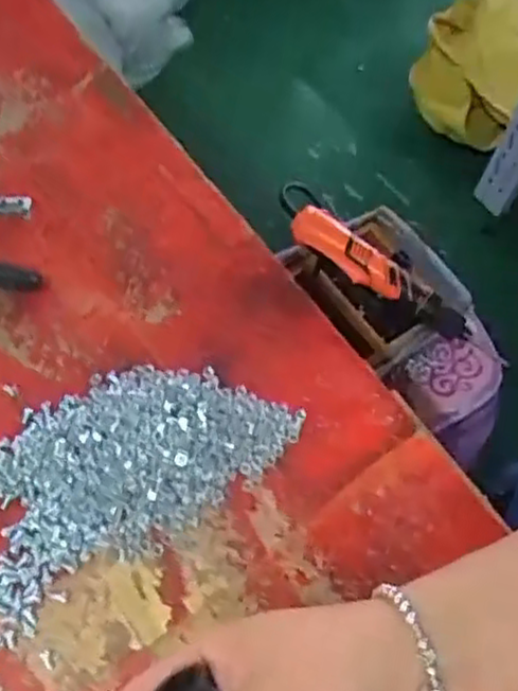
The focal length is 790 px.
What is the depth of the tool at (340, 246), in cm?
91.6
